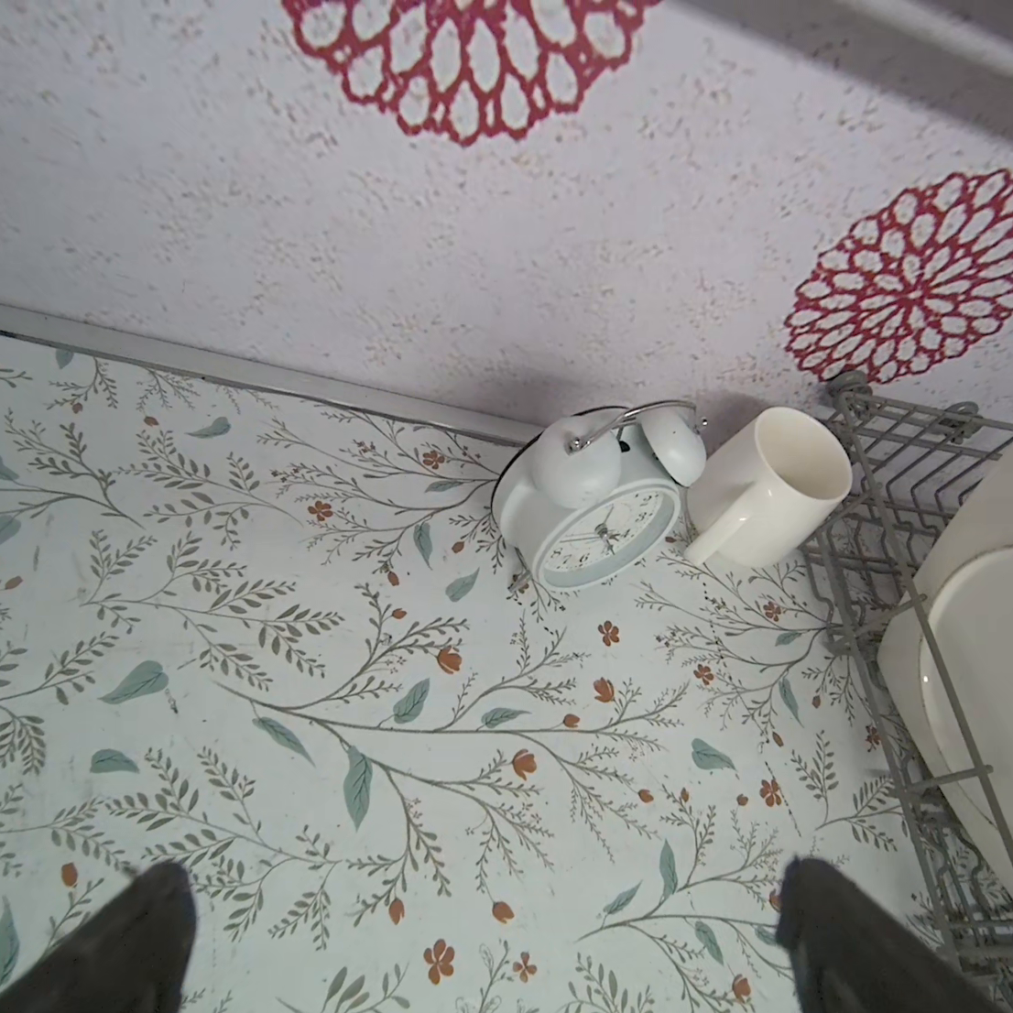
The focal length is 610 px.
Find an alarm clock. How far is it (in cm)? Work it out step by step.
Pixel: (588, 494)
Edges: (514, 548), (691, 425)
Size in pixels = √((691 - 514)² + (548 - 425)²) = 216 px
Actual size ≈ 11.8 cm
Distance from the camera = focal length · actual size / size in pixels = 610 · 11.8 / 216 = 33.3 cm
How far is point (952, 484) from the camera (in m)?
0.558
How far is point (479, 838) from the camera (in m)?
0.336
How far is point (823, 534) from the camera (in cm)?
50.8
